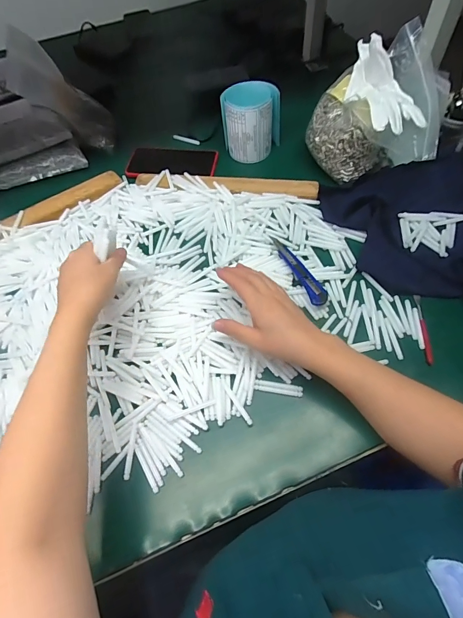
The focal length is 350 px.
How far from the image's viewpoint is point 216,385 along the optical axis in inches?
17.20

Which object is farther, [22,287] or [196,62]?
[196,62]

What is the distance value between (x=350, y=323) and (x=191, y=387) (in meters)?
0.225

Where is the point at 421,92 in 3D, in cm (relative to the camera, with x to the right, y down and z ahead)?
(28.1, -32.0, 52.3)

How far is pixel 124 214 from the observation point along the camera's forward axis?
1.940ft

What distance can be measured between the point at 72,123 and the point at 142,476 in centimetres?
59.9

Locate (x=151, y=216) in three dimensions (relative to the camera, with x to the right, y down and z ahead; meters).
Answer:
(-0.134, -0.155, 0.591)

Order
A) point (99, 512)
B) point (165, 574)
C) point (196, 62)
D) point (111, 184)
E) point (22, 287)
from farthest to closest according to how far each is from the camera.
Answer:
point (196, 62)
point (111, 184)
point (22, 287)
point (165, 574)
point (99, 512)

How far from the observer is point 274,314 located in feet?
1.313

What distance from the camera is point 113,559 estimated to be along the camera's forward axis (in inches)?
13.88

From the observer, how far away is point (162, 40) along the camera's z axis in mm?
907

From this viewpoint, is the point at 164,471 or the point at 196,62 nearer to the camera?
the point at 164,471

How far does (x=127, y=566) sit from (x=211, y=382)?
203mm

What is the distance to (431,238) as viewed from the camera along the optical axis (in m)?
0.528

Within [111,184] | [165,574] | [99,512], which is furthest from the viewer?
[111,184]

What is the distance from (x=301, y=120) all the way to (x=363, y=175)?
19.8cm

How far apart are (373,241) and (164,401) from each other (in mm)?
370

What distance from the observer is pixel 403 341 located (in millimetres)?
454

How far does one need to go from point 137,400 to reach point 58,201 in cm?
38.6

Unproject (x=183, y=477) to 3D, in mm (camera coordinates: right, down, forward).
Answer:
(-53, 186, 390)

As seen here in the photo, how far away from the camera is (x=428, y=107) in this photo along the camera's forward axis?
519 millimetres

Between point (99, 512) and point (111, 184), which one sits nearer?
point (99, 512)

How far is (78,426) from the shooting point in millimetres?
321
